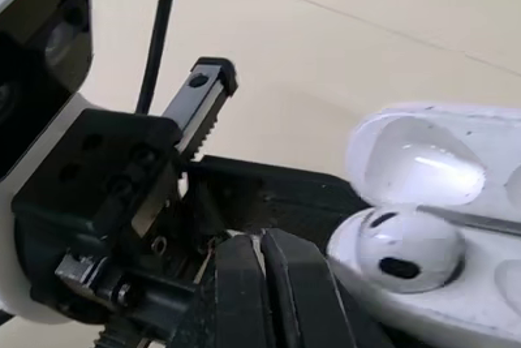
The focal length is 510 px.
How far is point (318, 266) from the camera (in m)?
0.079
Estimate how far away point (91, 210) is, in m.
0.116
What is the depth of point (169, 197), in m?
0.135
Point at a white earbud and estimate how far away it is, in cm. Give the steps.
Position in the image: (410, 252)
Edge pixels: (357, 249), (464, 249)
Size in the image = 464 - 357 = 107 px
Real size: about 1.7 cm
Depth = focal length * real size / size in the image = 510 * 1.7 / 107 = 8.1 cm
